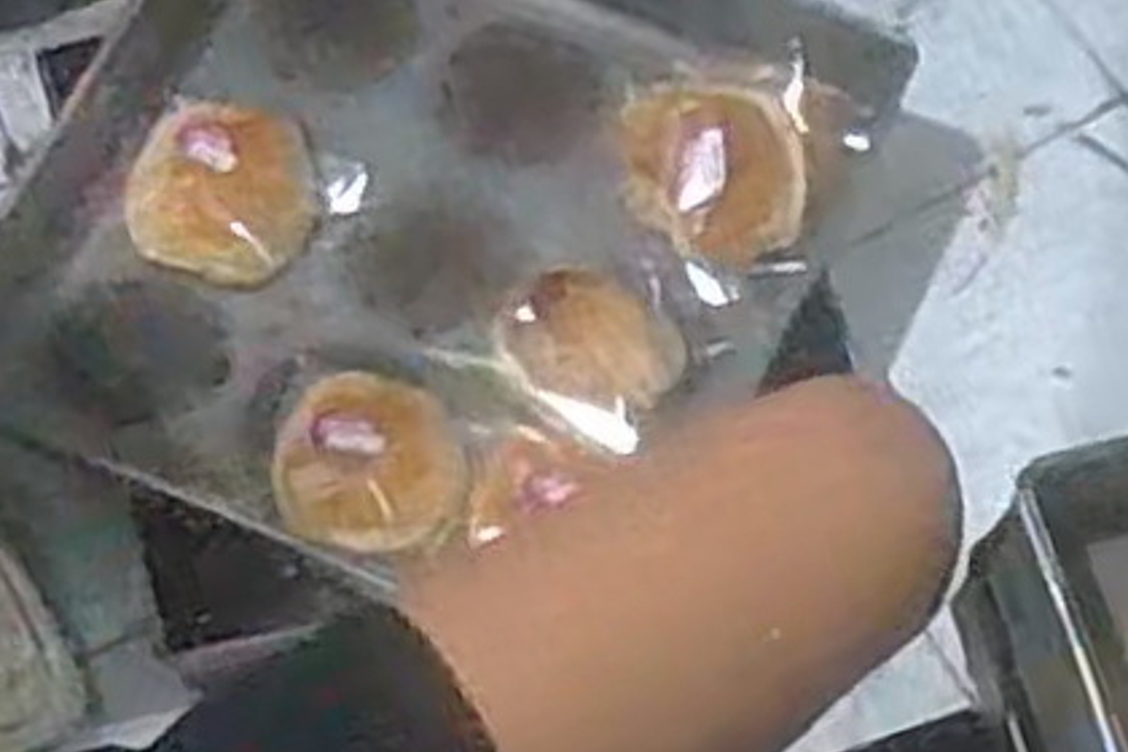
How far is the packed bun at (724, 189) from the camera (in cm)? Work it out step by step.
Edge pixels: (620, 175), (811, 175)
Actual size ~ 10.5 cm
Size in the image = 811 - 620 = 191 px
Focal length ~ 1820 px
Depth = focal length * actual size / size in the image = 1820 * 10.5 / 191 = 100.1 cm
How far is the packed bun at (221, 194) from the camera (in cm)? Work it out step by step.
Edge pixels: (122, 194), (321, 194)
Actual size ~ 11.1 cm
Size in the image = 321 - 122 = 199 px
Depth = focal length * actual size / size in the image = 1820 * 11.1 / 199 = 101.5 cm
